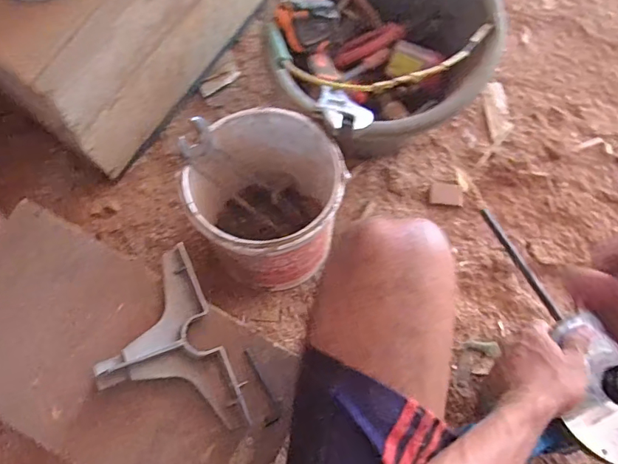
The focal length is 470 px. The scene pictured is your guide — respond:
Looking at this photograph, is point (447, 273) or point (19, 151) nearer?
point (447, 273)

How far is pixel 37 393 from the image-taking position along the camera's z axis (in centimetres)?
48.8

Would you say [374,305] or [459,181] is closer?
[374,305]

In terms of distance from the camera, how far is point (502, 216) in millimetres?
739

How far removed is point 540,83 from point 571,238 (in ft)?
0.849

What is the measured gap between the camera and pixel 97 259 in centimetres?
54.4

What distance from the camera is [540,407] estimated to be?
429 millimetres

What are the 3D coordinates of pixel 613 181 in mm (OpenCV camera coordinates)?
(446, -73, 764)

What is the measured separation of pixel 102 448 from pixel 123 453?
2.4 centimetres

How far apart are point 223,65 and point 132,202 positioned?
0.923 ft

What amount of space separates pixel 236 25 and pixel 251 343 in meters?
0.499

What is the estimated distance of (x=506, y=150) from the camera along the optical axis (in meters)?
0.758

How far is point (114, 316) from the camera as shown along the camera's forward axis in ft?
1.756

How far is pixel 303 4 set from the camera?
1.923 feet

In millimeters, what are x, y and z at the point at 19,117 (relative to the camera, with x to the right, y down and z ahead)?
(-457, -180, 699)

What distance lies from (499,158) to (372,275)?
1.495ft

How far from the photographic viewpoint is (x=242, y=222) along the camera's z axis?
698 mm

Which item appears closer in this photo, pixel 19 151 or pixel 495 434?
pixel 495 434

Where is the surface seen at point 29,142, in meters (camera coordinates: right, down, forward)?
(-0.449, -0.143, 0.712)

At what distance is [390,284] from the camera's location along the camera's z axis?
386mm

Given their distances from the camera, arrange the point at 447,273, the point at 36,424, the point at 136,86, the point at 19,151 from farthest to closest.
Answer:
the point at 19,151, the point at 136,86, the point at 36,424, the point at 447,273

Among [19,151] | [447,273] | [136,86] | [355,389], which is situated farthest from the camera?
[19,151]

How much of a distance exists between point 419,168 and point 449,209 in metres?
0.078
